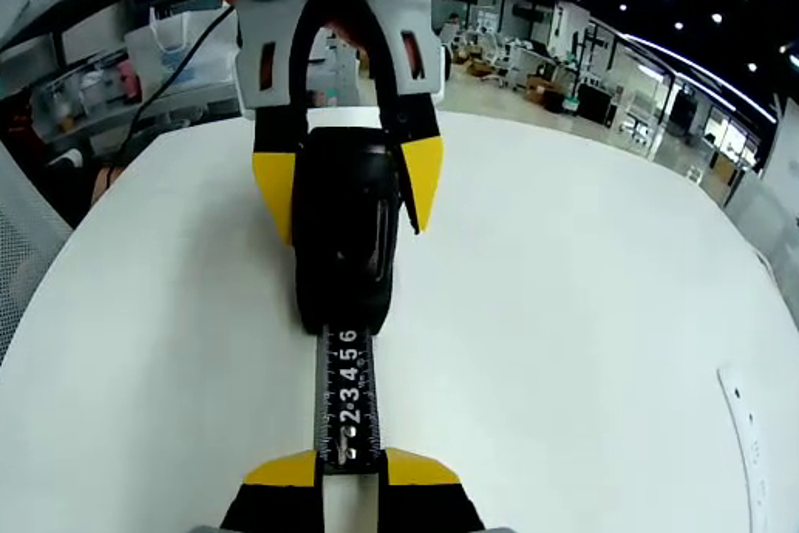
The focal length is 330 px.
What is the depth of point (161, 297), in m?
0.180
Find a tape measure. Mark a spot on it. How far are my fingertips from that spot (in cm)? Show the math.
Where the fingertips would meet: pixel (366, 447), depth: about 12.5 cm
Tape measure: pixel (348, 441), depth: about 11.8 cm
Forward = object depth - fingertip depth = 11.8 - 12.5 = -0.7 cm
Right of the fingertips: about -0.7 cm
Down from the fingertips: about -0.6 cm
Straight-line distance = sqrt(forward^2 + right^2 + down^2) = sqrt((-0.7)^2 + (-0.7)^2 + (-0.6)^2) = 1.2 cm
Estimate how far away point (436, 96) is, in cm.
12.9
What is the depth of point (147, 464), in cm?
11.5
